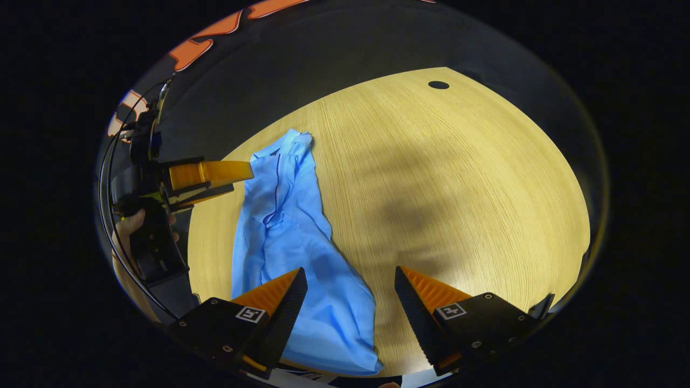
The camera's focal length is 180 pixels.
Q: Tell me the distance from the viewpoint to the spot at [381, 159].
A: approx. 27.0cm
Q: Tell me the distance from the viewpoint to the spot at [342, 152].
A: approx. 31.2cm
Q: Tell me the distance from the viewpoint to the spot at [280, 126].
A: approx. 47.2cm
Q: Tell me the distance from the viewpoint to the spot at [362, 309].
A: approx. 17.2cm
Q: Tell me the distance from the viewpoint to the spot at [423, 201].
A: approx. 21.4cm
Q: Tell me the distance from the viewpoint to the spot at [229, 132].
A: approx. 44.6cm
